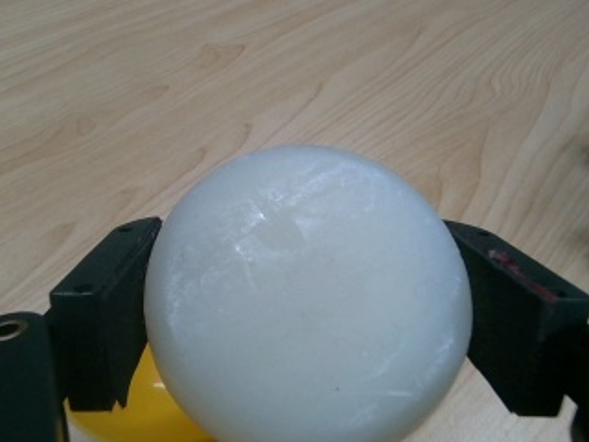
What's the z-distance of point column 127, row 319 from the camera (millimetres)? 73 millimetres.
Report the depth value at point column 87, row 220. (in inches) 7.7 inches.
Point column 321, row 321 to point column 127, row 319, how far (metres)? 0.036 metres.
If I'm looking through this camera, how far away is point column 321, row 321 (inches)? 2.7 inches.
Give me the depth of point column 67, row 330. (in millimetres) 63 millimetres.
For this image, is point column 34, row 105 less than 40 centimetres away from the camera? Yes.
